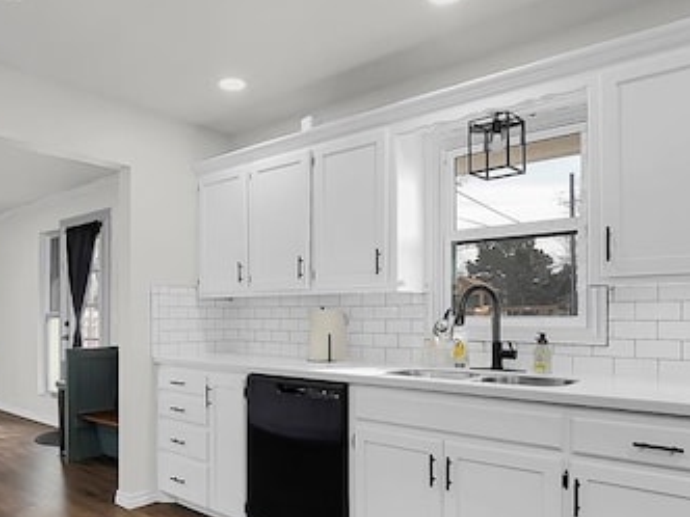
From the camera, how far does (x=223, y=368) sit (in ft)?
10.7

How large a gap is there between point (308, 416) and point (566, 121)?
1.87 metres

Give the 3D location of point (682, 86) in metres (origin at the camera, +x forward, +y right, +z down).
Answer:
(2.41, 1.20, -0.61)

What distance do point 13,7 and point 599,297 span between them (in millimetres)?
2841

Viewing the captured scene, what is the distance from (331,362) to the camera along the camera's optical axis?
132 inches

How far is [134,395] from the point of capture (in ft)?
11.8

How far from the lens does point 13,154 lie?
4.40 m

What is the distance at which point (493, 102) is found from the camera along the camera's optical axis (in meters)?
2.89

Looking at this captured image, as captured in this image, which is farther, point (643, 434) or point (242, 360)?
point (242, 360)

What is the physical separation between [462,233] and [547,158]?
534 millimetres

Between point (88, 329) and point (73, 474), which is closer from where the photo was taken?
point (73, 474)

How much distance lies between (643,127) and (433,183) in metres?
1.12

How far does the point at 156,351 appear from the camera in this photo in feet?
12.3

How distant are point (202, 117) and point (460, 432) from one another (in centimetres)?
269

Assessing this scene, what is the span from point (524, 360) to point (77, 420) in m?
3.63

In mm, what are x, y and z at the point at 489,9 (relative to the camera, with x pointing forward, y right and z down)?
(2798, 597, -1055)

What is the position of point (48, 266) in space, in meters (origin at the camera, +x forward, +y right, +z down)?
(6.31, -3.31, 0.09)

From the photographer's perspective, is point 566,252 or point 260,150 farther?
point 260,150

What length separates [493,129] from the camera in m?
2.92

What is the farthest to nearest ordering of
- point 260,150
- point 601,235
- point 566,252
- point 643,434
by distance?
point 260,150
point 566,252
point 601,235
point 643,434

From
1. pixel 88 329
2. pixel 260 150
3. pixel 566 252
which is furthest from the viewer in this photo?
pixel 88 329

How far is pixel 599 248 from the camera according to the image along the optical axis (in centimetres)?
253

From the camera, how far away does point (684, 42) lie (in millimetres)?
2420
